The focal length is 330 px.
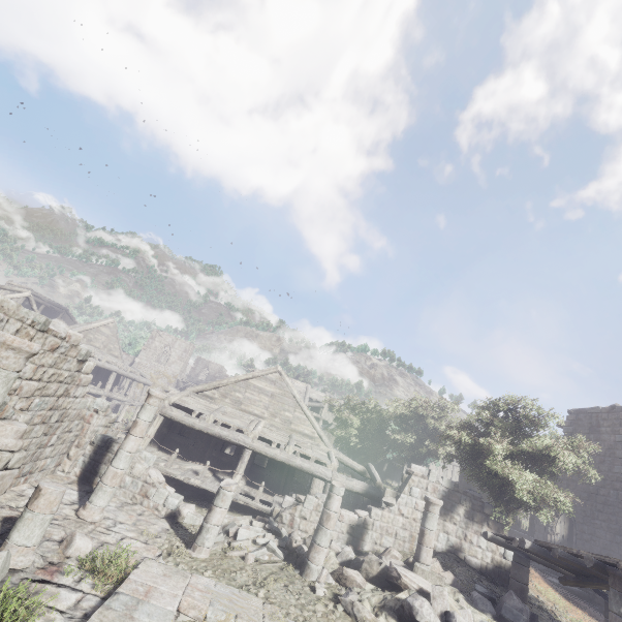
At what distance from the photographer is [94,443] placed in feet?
41.9

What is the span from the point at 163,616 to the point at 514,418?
50.7ft

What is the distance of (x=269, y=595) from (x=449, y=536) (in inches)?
334

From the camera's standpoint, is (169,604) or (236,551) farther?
(236,551)

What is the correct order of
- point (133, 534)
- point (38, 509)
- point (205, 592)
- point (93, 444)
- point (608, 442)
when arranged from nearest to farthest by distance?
point (38, 509) < point (205, 592) < point (133, 534) < point (93, 444) < point (608, 442)

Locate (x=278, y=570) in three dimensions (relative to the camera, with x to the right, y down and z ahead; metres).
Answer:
(-1.00, 8.07, 10.10)

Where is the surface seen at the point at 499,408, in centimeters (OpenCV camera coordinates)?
(968, 508, 1668)

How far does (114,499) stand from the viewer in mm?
11925

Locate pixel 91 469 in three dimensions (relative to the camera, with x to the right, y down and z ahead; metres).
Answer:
(-8.27, 6.04, 12.53)

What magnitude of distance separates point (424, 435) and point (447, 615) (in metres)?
20.5

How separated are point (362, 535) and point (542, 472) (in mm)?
9188

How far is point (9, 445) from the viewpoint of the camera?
795 cm

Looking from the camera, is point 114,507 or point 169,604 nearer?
point 169,604

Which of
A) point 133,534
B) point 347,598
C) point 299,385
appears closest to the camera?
point 347,598

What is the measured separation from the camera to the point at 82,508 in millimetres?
9935

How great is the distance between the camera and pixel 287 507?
13129mm

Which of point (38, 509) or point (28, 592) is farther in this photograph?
point (38, 509)

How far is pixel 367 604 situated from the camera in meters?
8.97

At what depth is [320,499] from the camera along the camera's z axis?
13.1 m

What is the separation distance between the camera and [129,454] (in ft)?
34.7

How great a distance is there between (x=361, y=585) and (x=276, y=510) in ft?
14.7

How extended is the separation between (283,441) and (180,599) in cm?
950

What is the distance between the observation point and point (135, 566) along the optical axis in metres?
8.35
